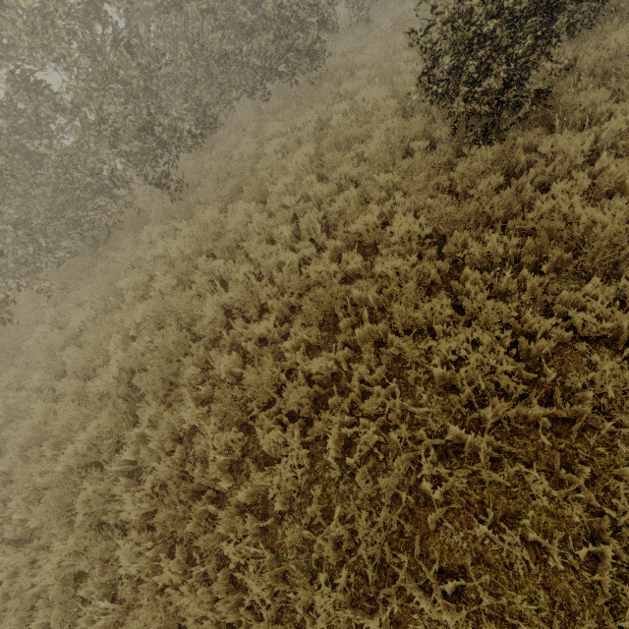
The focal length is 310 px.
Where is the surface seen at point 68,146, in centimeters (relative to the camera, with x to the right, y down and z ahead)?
(-632, -430, 808)

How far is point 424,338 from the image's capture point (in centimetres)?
459

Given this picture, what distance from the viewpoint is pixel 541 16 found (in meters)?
4.86

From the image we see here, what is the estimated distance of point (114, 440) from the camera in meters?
5.14

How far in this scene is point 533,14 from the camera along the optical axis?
4.58 m

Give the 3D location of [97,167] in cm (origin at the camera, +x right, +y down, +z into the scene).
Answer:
(-588, -399, 854)

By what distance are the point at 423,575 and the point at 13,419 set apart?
821 cm

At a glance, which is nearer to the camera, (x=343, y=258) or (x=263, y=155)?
(x=343, y=258)

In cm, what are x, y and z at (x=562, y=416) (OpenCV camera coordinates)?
(260, 107, 330)

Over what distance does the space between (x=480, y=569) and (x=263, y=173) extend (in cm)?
919

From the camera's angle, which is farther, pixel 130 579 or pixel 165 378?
pixel 165 378

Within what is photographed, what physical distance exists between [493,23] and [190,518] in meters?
8.25

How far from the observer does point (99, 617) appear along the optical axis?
3924mm

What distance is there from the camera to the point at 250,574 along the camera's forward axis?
3.49 m

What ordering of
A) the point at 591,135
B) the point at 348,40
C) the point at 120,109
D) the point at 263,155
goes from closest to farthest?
the point at 591,135
the point at 120,109
the point at 263,155
the point at 348,40

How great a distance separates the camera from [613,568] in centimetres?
255

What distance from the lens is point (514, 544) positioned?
3.03 metres

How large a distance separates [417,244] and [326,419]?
3.48 metres

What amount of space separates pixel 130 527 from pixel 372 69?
41.6 ft

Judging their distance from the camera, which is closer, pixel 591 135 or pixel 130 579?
pixel 130 579

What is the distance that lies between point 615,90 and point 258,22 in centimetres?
909

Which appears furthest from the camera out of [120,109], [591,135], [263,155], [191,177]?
[191,177]

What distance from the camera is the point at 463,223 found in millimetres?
5125
